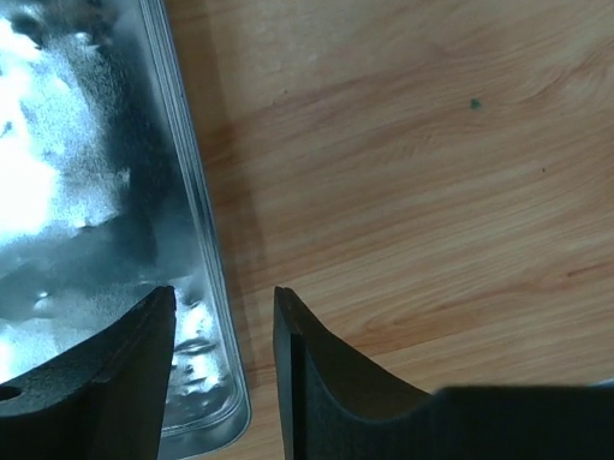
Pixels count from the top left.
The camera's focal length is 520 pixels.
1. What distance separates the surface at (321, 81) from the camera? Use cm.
Roughly 13.9 centimeters.
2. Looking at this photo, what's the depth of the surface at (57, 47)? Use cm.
I'd estimate 11.5 centimeters.
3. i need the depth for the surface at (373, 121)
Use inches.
Approximately 5.9 inches.
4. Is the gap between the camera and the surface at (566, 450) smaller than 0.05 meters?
yep
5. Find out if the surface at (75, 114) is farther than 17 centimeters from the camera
nope
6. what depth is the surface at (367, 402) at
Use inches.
The surface at (367, 402) sits about 2.9 inches away.
